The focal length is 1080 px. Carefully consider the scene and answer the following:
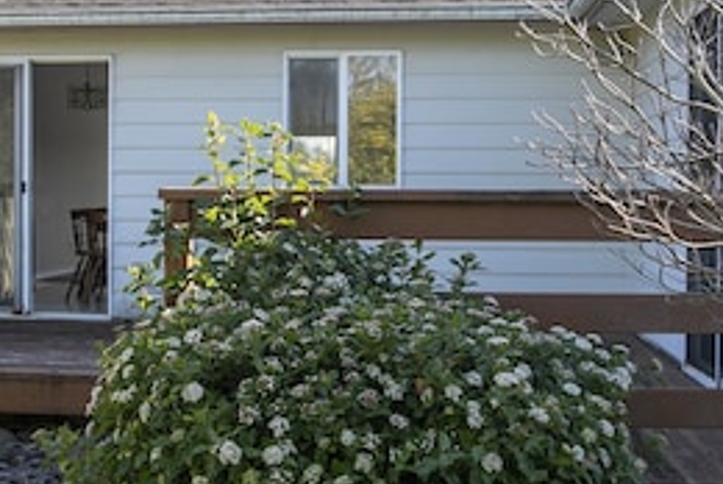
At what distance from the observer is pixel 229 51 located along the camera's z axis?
806cm

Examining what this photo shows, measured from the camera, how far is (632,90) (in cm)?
664

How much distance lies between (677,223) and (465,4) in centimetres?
409

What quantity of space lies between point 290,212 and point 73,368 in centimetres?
238

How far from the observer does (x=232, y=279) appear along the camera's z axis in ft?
13.7

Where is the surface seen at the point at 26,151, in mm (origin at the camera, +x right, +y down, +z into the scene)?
(-2634, -712, 8321)

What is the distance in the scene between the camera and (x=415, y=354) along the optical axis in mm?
3478

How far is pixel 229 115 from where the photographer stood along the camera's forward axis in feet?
26.4

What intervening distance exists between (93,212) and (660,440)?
6958 mm

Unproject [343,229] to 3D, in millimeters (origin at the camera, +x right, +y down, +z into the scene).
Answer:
(-79, -55, 4438)

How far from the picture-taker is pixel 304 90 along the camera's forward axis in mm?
8087

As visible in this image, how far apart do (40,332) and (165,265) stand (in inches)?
145

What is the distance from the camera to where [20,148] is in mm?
8318

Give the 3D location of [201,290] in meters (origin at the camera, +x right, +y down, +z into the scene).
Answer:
(-0.61, 0.18, 4.07)

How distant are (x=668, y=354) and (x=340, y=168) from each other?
2662mm

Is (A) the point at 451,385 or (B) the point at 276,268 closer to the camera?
(A) the point at 451,385

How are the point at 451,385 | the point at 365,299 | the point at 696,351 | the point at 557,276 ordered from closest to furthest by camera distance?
the point at 451,385 < the point at 365,299 < the point at 696,351 < the point at 557,276

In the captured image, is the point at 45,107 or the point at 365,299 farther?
the point at 45,107

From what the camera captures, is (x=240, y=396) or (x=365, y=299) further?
(x=365, y=299)

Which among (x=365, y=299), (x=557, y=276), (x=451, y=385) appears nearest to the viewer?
(x=451, y=385)

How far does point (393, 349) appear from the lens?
353 cm

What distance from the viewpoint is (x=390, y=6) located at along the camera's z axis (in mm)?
7598

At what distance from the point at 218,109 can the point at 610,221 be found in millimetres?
4602
